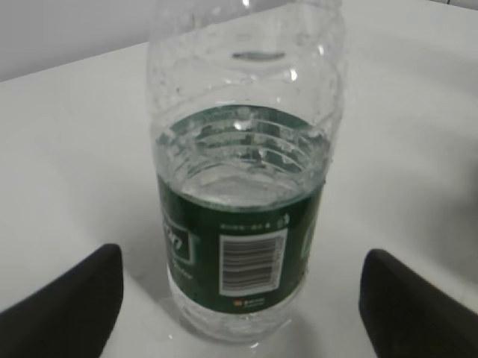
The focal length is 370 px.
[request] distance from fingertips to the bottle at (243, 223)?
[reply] Roughly 21 millimeters.
